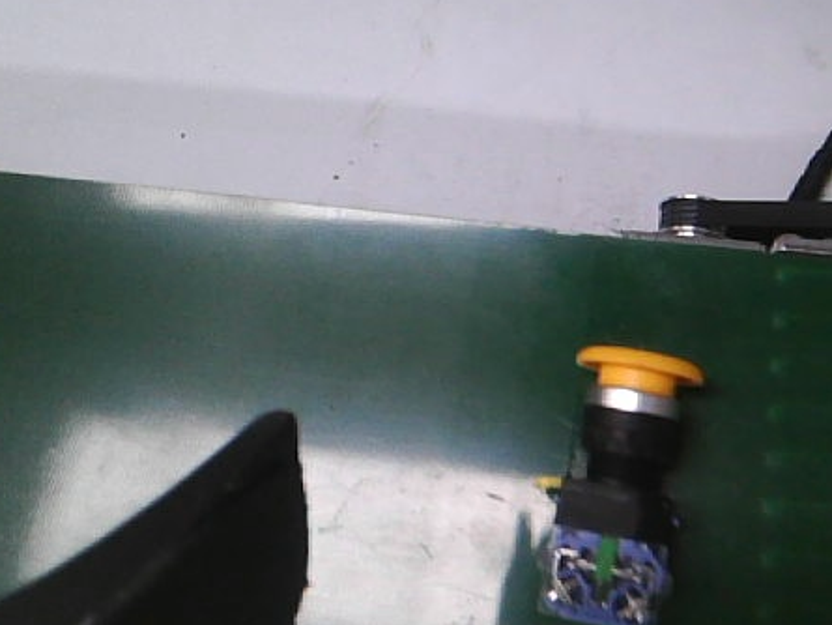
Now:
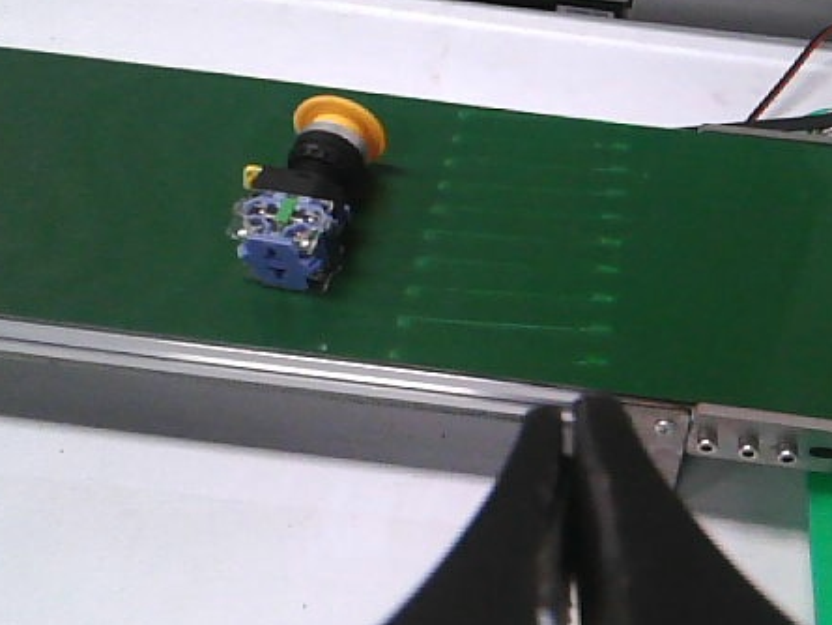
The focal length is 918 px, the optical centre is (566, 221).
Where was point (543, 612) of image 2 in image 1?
on the gripper
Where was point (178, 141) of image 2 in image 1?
[76, 319]
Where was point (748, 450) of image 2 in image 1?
out of view
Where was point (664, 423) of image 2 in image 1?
out of view
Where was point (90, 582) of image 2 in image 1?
out of view
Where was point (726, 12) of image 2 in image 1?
out of view
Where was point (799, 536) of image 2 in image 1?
out of view
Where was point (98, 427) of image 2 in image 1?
out of view
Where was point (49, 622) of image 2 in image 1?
out of view
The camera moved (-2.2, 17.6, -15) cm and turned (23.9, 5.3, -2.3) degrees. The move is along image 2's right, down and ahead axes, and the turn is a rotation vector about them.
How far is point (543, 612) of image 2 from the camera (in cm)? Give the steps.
In image 1: it moves with the camera, so can't triangulate
Estimated depth ≈ 7.1 cm
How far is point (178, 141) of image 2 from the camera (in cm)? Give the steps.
In image 1: (76, 319)
Lens distortion: small
Corrected for the turn = (76, 319) rotated by (-23.9, -5.3, 2.3) degrees = (-138, 744)
Shift in y = 744 - 141 = 603 px
Pixels from centre = 744 - 221 = 523 px
Depth = (focal length · move down - pixels from centre · move ahead) / shift = (918 · 17.6 - 523 · (-15)) / 603 = (16156.8 - (-7845)) / 603 = 24001.8 / 603 = 39.8 cm
